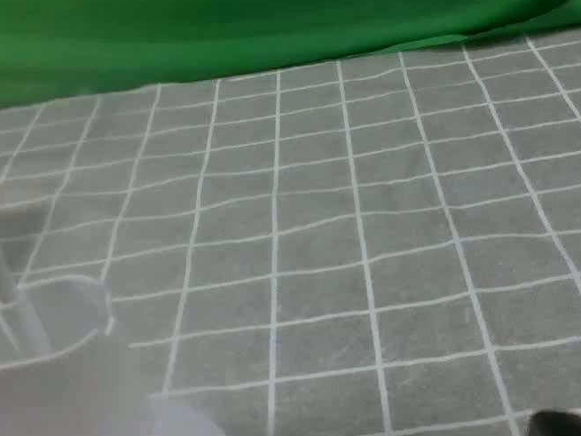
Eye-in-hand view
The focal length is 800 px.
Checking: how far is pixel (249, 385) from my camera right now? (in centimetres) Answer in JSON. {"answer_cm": 33.4}
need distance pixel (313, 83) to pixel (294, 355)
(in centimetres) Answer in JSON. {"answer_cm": 28.4}
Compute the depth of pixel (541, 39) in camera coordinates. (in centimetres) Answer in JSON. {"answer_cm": 58.8}
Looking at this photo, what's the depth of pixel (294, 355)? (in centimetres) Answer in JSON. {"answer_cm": 34.6}
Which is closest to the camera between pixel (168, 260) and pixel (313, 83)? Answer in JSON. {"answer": "pixel (168, 260)"}
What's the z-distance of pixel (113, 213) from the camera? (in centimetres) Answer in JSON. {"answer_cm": 46.8}
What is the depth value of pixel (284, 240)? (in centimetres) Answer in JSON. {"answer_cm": 42.2}
